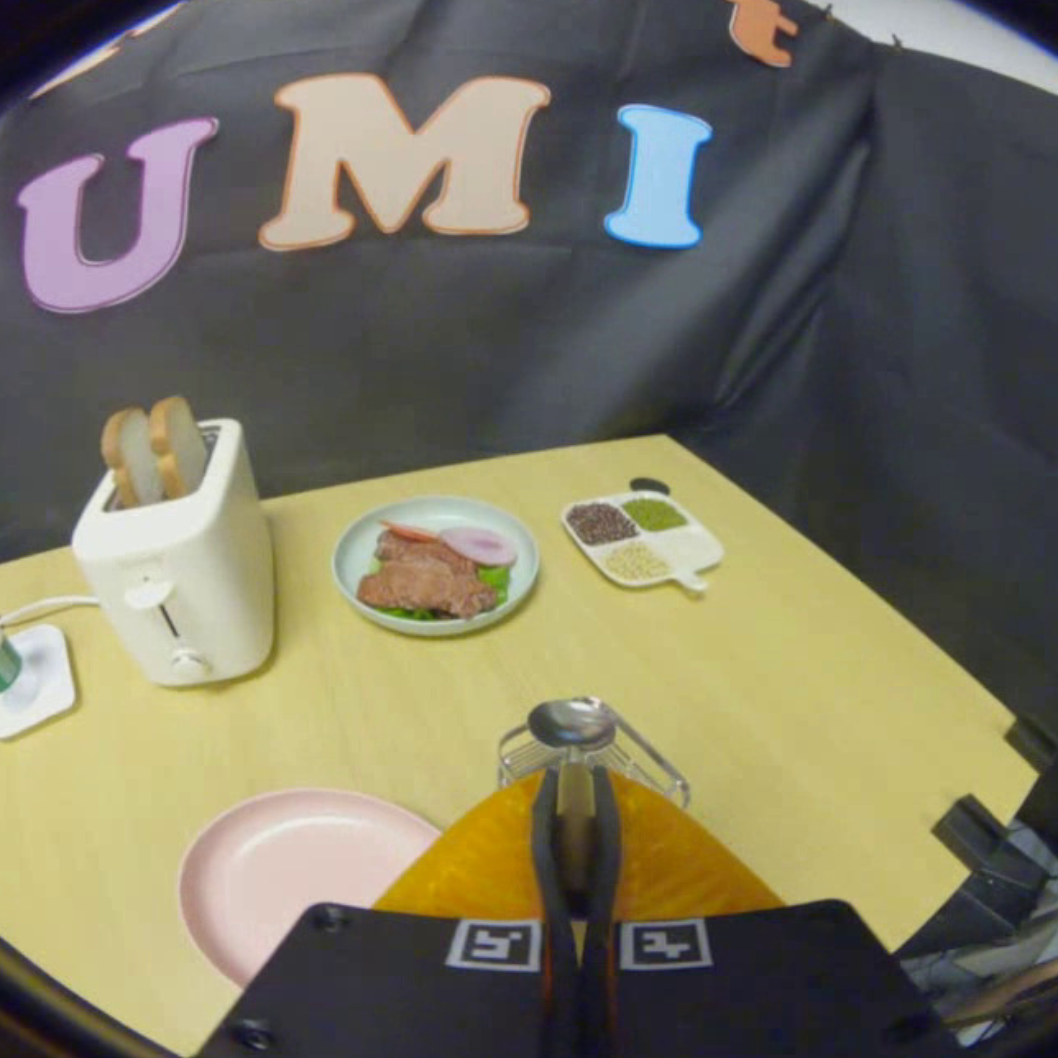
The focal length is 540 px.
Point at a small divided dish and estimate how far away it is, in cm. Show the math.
Location: (656, 556)
Edges: (569, 534), (720, 545)
Size in pixels = √((720 − 569)² + (545 − 534)²) = 151 px
Real size ≈ 17.3 cm
Depth = focal length × real size / size in pixels = 540 × 17.3 / 151 = 61.9 cm
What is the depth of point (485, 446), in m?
0.780
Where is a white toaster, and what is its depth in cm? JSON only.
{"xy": [173, 556], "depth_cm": 27.5}
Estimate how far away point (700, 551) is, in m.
0.584
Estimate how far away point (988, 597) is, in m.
0.789
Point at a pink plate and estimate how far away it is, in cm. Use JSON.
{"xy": [304, 848], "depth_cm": 26.3}
